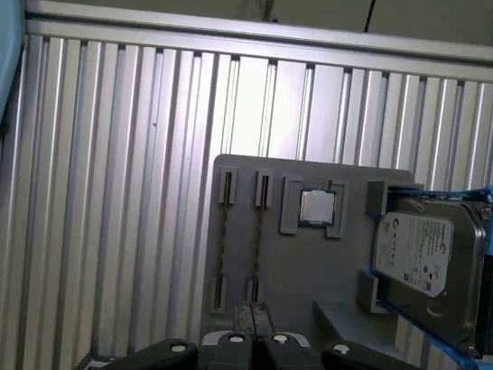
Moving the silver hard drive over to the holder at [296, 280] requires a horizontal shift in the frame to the left.
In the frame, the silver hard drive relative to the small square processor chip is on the right.
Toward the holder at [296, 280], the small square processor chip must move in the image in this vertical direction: down.
